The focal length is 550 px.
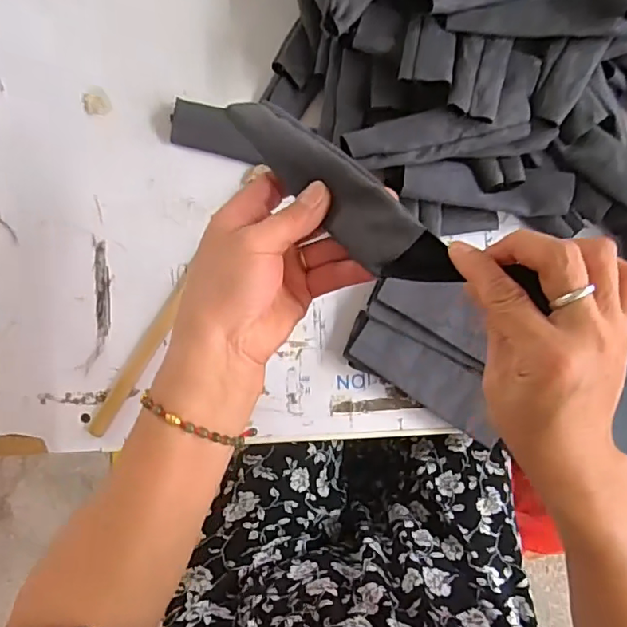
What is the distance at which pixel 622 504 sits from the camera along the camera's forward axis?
0.283 metres

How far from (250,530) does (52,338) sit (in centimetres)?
24.3

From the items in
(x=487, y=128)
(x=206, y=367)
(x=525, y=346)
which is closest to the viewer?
(x=525, y=346)

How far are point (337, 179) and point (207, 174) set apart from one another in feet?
0.668

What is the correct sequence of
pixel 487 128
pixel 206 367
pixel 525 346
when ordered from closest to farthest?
pixel 525 346, pixel 206 367, pixel 487 128

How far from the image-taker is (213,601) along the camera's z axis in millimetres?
426

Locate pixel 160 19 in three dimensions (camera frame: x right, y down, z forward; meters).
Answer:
(-0.133, -0.251, 0.548)

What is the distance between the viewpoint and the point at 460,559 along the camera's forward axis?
499mm

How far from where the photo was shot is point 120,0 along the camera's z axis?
0.548 m

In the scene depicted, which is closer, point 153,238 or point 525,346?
point 525,346

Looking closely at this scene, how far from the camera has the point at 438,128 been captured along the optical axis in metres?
0.468

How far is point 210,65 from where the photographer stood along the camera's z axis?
0.539 meters

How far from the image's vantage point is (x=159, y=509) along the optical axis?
0.308 m

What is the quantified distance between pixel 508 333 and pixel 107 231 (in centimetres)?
36.2

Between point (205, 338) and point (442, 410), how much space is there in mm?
243

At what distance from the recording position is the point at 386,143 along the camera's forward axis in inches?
18.61

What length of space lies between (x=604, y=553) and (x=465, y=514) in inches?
10.34

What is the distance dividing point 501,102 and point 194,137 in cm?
25.7

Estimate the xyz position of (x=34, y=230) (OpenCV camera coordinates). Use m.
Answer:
(-0.233, -0.064, 0.491)

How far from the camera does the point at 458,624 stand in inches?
14.75

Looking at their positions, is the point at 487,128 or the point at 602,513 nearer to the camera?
the point at 602,513

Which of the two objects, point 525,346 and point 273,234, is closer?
point 525,346

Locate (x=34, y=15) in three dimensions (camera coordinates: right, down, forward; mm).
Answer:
(-235, -244, 532)
